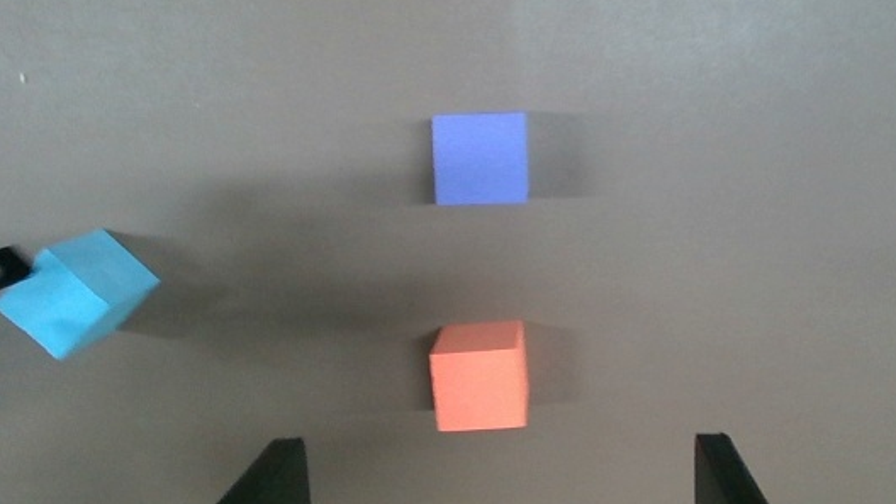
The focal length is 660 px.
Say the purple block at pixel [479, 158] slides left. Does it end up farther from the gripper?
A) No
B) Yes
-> B) Yes
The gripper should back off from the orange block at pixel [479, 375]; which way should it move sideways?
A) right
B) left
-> A) right
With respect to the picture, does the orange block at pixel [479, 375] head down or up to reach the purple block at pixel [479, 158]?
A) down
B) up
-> B) up
